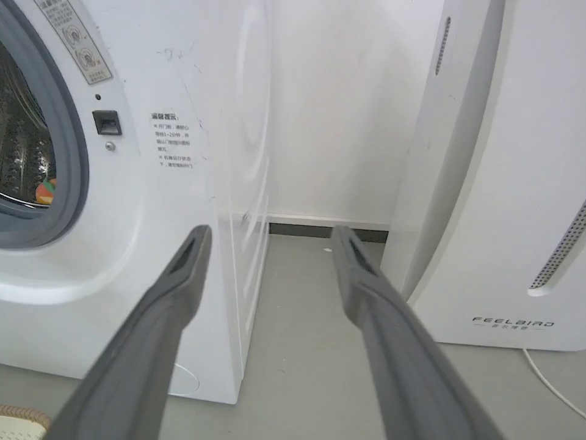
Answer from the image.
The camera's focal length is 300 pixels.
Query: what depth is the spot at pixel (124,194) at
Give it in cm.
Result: It's about 29.7 cm away.
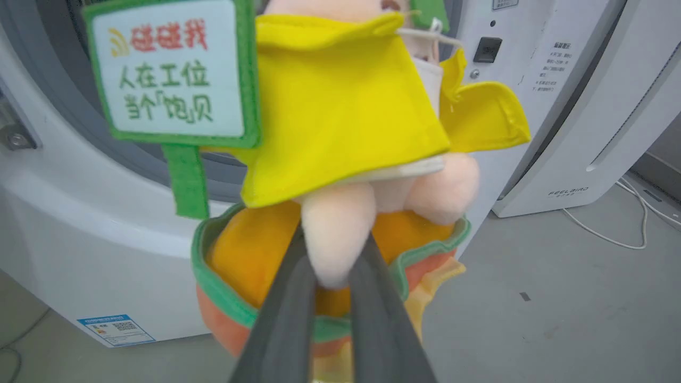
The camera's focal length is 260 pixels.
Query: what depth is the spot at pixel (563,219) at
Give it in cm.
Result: It's about 76.9 cm away.
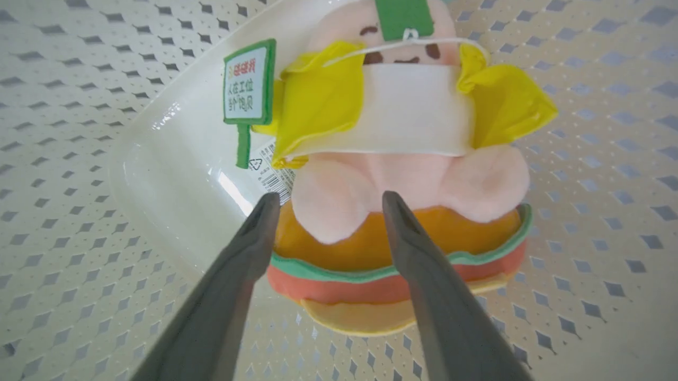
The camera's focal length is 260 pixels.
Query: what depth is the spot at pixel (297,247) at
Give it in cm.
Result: It's about 12.3 cm away.
